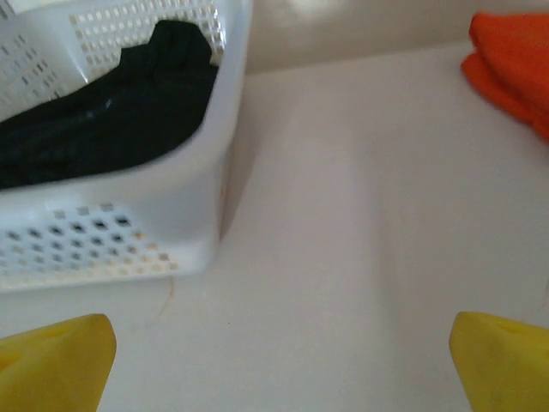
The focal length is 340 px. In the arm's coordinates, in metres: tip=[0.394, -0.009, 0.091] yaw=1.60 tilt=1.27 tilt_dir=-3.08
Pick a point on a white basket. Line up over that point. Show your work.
White basket: pixel (141, 222)
Spot straight below the gripper: below the image
Offset right in the image ≈ -0.058 m
Offset up in the image ≈ 0.053 m
Image right, in the arm's axes = (cos(yaw), sin(yaw)) = (cos(1.60), sin(1.60)) = (-0.029, 1.000)
Image up, in the arm's axes = (-sin(yaw), cos(yaw)) = (-1.000, -0.029)
Move = offset right · image right + offset up · image up = -0.058 · (-0.029, 1.000) + 0.053 · (-1.000, -0.029) = (-0.051, -0.060) m
Goal = tip + move = (0.394, -0.009) + (-0.051, -0.060) = (0.343, -0.069) m
Distance to move = √((-0.051)² + (-0.060)²) = 0.079 m
Lined up already (within 0.02 m)? 0.079 ≥ 0.02, so no
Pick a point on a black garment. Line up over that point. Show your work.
Black garment: pixel (138, 112)
Spot straight below the gripper: below the image
Offset right in the image ≈ -0.092 m
Offset up in the image ≈ 0.160 m
Image right, in the arm's axes = (cos(yaw), sin(yaw)) = (cos(1.60), sin(1.60)) = (-0.029, 1.000)
Image up, in the arm's axes = (-sin(yaw), cos(yaw)) = (-1.000, -0.029)
Move = offset right · image right + offset up · image up = -0.092 · (-0.029, 1.000) + 0.160 · (-1.000, -0.029) = (-0.157, -0.097) m
Goal = tip + move = (0.394, -0.009) + (-0.157, -0.097) = (0.237, -0.106) m
Distance to move = √((-0.157)² + (-0.097)²) = 0.185 m
Lined up already (within 0.02 m)? 0.185 ≥ 0.02, so no
